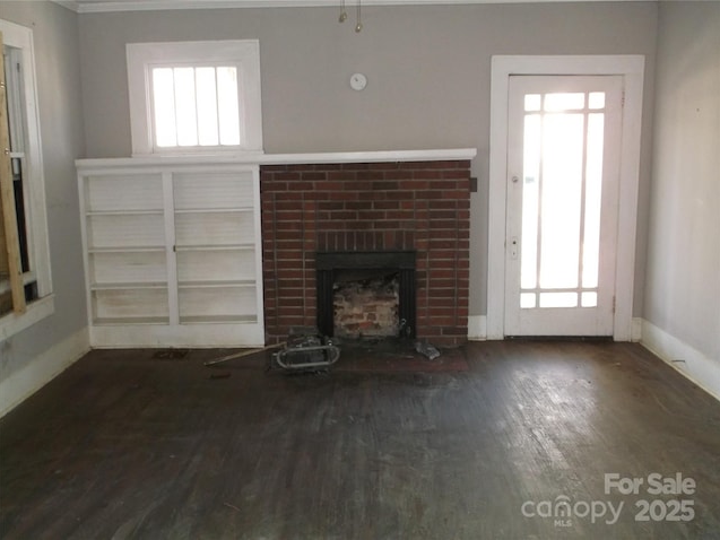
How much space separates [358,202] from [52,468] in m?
2.83

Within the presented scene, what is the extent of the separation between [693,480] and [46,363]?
402cm

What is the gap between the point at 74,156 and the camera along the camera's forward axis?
4.88m

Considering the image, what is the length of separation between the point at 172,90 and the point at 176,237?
1.16 meters

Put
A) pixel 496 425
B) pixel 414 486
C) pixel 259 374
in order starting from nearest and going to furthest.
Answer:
pixel 414 486 < pixel 496 425 < pixel 259 374

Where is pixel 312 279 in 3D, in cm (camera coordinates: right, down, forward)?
(-38, 8, 511)

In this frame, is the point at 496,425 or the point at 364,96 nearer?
the point at 496,425

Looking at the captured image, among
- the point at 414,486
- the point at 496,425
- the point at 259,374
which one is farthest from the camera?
the point at 259,374

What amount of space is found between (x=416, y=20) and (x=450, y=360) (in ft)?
8.61

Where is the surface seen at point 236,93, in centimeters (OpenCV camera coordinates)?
(-97, -139, 503)

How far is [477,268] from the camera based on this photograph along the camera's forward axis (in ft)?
17.1

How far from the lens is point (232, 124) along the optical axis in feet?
16.7

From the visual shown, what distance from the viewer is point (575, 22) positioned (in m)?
4.90

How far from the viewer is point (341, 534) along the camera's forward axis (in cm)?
264

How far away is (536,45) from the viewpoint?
4935mm

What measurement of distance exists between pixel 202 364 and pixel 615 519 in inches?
122

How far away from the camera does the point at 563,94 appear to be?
16.3 ft

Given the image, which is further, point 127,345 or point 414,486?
point 127,345

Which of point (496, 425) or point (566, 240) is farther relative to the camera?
point (566, 240)

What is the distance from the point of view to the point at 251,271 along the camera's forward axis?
5238 mm

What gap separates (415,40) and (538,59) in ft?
3.15

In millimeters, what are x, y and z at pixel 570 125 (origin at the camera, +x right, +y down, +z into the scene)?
(1648, -1129, 5013)

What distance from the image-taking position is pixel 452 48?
497 cm
